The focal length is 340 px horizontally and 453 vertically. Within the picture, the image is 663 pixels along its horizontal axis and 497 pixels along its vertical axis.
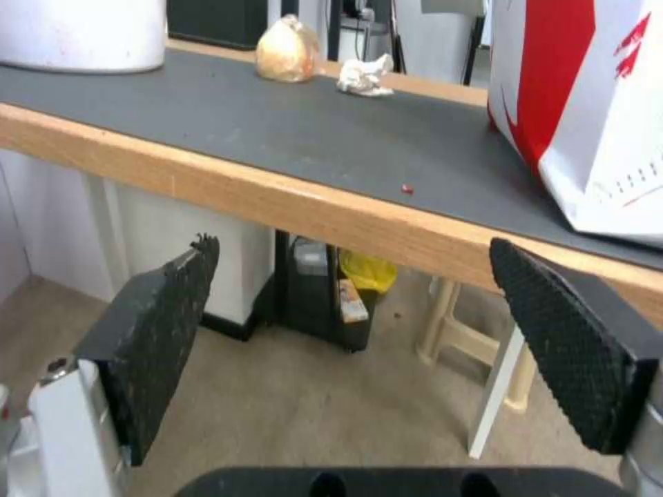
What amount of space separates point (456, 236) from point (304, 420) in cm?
92.9

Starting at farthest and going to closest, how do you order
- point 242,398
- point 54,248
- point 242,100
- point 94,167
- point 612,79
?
point 54,248, point 242,398, point 242,100, point 94,167, point 612,79

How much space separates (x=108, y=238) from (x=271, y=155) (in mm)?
1213

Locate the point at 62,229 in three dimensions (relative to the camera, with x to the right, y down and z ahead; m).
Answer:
(-0.995, -0.040, 1.241)

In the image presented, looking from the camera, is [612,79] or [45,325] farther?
[45,325]

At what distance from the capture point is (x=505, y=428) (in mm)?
1051

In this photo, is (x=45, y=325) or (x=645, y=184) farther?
(x=45, y=325)

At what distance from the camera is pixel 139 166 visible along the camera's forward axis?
0.242m

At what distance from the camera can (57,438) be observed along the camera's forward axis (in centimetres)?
6.2

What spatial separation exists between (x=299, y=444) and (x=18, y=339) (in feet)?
3.291

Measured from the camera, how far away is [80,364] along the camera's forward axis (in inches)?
2.81

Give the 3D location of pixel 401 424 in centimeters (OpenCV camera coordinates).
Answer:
(22.1, 42.4, 105.0)

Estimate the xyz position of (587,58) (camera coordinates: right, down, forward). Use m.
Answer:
(0.147, -0.080, 0.191)

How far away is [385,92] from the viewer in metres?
0.476

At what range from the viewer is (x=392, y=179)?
9.43 inches

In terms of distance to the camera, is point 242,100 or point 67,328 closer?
point 242,100

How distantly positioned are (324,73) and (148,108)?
1.186 feet

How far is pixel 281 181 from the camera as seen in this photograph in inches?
8.64

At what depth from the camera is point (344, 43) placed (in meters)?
1.753

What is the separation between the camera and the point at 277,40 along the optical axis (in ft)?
1.573

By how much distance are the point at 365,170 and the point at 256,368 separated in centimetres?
98.6

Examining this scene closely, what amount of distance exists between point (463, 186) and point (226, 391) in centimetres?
98.2

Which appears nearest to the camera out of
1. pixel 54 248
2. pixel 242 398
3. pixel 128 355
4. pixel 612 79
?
pixel 128 355
